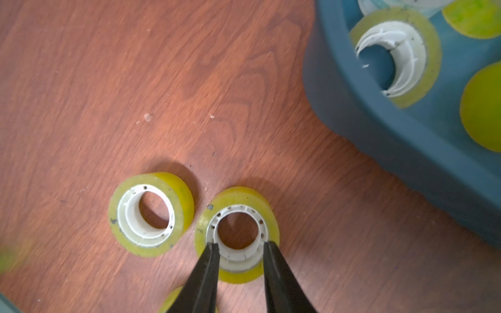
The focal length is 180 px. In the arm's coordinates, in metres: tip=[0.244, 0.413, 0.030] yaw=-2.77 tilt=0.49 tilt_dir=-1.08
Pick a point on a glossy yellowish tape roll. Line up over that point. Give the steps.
Glossy yellowish tape roll: pixel (397, 28)
Where the gripper would land: (247, 239)
Offset right in the picture ≈ 0.078 m
Offset up in the picture ≈ 0.113 m
Picture right, in the arm's axes = (cos(yaw), sin(yaw)) = (cos(-2.77), sin(-2.77)) = (-0.932, -0.363)
Picture up, in the arm's axes = (-sin(yaw), cos(yaw)) = (0.363, -0.932)
Move = offset right * picture right + offset up * picture up = 0.078 * (-0.932, -0.363) + 0.113 * (0.363, -0.932) = (-0.032, -0.134) m
New position = tip + move = (0.244, 0.413) + (-0.032, -0.134) = (0.212, 0.279) m
Distance to move = sqrt((-0.032)^2 + (-0.134)^2) = 0.138 m
Lined up already (within 0.02 m)? 0.138 >= 0.02, so no
